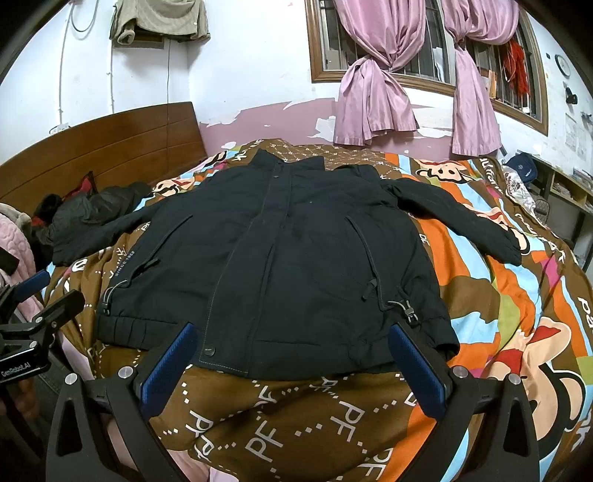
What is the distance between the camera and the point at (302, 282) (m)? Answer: 0.253 m
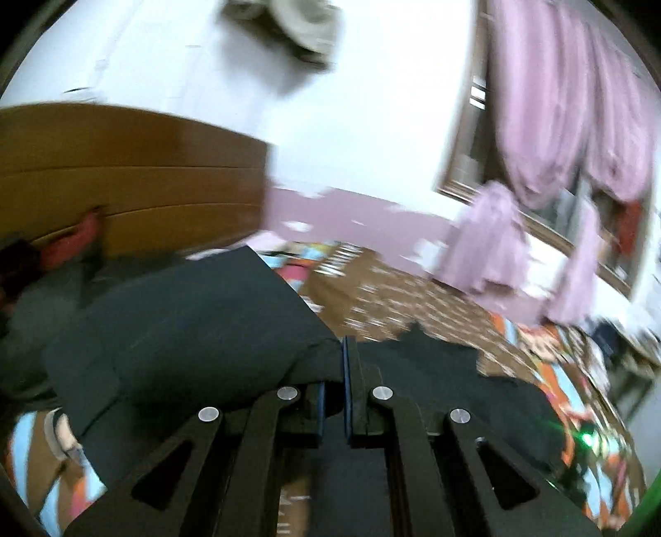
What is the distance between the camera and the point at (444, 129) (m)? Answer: 1.012 m
